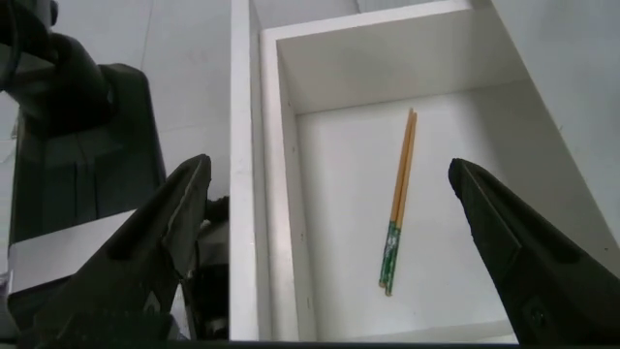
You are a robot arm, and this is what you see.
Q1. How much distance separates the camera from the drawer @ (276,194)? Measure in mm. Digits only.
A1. 258

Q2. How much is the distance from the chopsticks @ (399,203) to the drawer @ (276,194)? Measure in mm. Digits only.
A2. 174

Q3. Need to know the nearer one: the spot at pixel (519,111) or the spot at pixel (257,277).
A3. spot at pixel (257,277)

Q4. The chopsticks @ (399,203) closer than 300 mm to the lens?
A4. Nope.

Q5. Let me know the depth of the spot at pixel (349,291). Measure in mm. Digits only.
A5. 343

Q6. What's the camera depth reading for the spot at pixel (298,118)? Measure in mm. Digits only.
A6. 452

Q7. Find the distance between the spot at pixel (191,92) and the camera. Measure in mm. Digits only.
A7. 1016

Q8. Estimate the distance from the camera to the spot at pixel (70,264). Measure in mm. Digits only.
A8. 307

